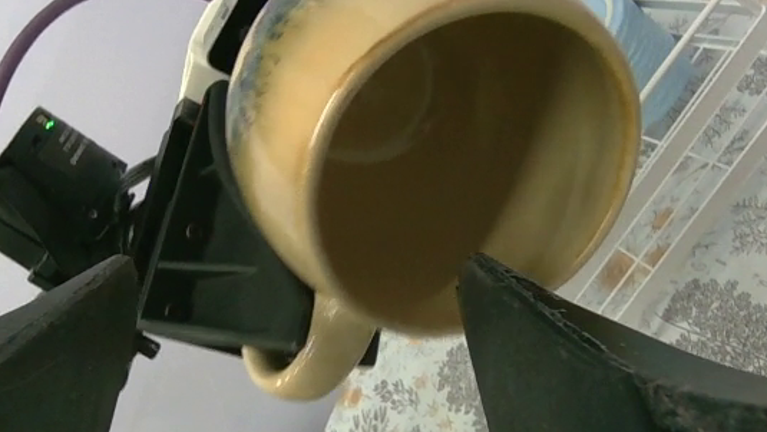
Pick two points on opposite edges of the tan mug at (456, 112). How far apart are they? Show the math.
True span ~ 8.7 cm
Endpoints: (250, 209), (612, 40)
Span in the image = sqrt((612 - 250)**2 + (209 - 40)**2) = 400 px
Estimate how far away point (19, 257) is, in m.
0.310
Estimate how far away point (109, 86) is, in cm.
80.4
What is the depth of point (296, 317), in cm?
16.7
